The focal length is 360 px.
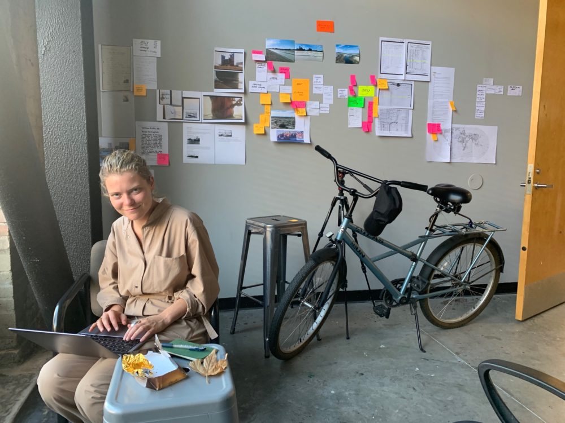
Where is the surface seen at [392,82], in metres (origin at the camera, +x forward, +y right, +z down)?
(2.82, 0.85, -1.01)

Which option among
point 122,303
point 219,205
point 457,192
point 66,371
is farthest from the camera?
point 219,205

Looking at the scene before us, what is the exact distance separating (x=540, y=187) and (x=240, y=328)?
2320 mm

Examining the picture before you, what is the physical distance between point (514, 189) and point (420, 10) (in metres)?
1.70

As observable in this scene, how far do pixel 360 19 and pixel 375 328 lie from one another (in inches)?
89.2

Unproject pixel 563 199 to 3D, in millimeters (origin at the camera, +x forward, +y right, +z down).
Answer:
(2779, 2147, -93)

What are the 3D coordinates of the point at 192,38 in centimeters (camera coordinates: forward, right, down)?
(250, -62, -119)

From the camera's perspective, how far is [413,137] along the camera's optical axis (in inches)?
115

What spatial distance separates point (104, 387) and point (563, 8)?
3465 mm

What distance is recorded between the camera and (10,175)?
4.80 feet

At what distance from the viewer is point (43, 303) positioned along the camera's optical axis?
5.44ft

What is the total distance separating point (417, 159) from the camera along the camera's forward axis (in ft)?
9.70

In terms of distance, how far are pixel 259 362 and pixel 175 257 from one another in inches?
40.1

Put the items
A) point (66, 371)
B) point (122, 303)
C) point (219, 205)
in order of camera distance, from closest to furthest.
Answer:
point (66, 371) → point (122, 303) → point (219, 205)

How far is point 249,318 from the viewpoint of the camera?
2689 mm

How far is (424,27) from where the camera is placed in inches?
111

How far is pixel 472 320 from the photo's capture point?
2.72 meters

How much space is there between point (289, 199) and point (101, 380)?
6.09 feet

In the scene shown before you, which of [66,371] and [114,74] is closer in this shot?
[66,371]

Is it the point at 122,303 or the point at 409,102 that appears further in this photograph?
the point at 409,102

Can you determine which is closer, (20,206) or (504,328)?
(20,206)

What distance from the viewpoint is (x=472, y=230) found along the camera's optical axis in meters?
2.38

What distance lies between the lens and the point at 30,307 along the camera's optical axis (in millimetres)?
2020
